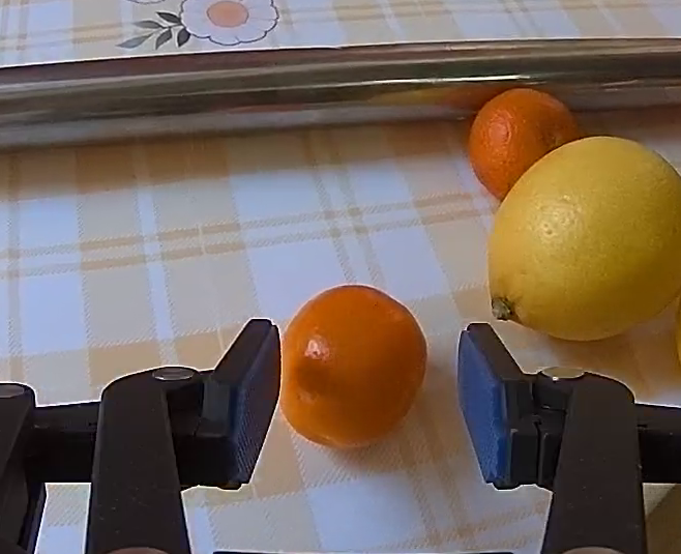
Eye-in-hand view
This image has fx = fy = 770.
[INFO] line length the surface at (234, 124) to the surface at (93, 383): 93 mm.
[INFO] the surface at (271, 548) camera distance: 181 mm.
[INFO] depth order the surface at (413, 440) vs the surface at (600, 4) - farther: The surface at (600, 4).
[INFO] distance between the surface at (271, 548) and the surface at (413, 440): 47 mm.
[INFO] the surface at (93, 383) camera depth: 199 mm.
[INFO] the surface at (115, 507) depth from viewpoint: 72 mm.
